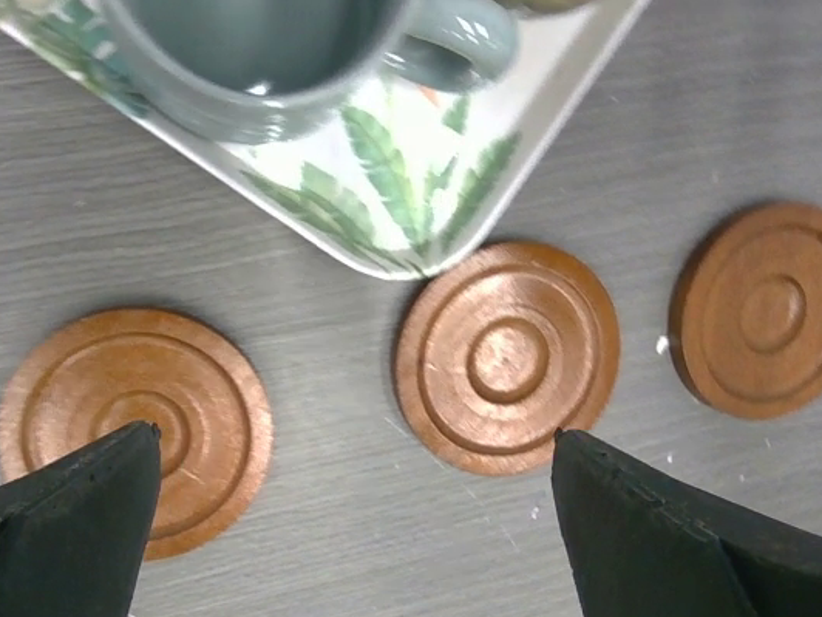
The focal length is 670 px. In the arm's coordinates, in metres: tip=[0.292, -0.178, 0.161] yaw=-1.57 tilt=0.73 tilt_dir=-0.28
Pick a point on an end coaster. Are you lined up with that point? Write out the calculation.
End coaster: at (768, 302)
Where the gripper would land if lowered straight down: (280, 342)
Offset right in the picture ≈ 0.243 m
Offset up in the picture ≈ 0.013 m
Picture right, in the arm's axes = (cos(yaw), sin(yaw)) = (cos(-1.57), sin(-1.57)) = (0.001, -1.000)
Picture up, in the arm's axes = (-sin(yaw), cos(yaw)) = (1.000, 0.001)
Move = offset right * picture right + offset up * picture up = 0.243 * (0.001, -1.000) + 0.013 * (1.000, 0.001) = (0.013, -0.243) m
Goal = tip + move = (0.292, -0.178) + (0.013, -0.243) = (0.305, -0.421) m
Distance to move = sqrt(0.013^2 + (-0.243)^2) = 0.243 m
Lined up (within 0.02 m)? 0.243 >= 0.02, so no
